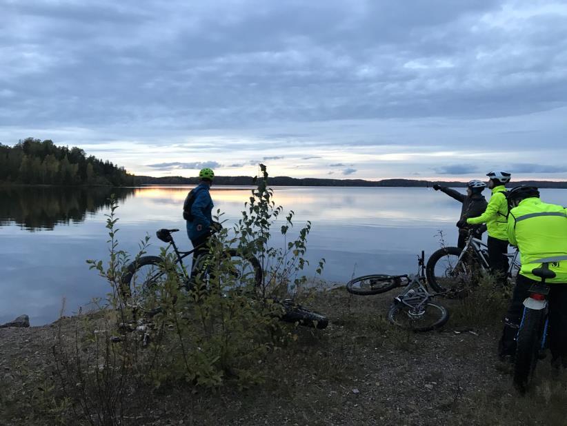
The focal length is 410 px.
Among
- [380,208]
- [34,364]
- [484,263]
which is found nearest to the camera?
[34,364]

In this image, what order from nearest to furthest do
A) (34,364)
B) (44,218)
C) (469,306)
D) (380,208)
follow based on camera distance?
(34,364) → (469,306) → (44,218) → (380,208)

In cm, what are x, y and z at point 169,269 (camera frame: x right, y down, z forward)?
(-105, 52, 379)

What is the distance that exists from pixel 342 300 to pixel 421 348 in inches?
97.3

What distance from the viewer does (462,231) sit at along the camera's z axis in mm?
8148

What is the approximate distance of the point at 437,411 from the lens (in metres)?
3.99

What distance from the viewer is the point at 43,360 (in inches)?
196

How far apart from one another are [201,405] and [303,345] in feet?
5.76

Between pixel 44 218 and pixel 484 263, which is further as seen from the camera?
pixel 44 218

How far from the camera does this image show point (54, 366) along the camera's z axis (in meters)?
4.73

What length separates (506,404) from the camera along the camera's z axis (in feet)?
13.2

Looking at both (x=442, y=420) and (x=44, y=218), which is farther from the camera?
(x=44, y=218)

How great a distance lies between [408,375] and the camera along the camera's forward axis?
4.71 m

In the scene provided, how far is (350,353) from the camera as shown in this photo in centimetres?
523

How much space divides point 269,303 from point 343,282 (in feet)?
25.0

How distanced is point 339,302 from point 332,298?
33 cm

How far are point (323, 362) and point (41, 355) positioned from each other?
3491 mm

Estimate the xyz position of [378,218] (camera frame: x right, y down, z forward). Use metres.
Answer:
(8.11, 0.50, 35.41)

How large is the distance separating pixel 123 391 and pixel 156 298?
2.84 ft

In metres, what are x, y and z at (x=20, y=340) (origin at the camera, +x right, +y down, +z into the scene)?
(-3.72, 1.80, 5.84)

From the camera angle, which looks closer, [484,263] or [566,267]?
[566,267]

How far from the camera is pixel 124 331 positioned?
12.9ft

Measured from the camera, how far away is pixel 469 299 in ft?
21.4
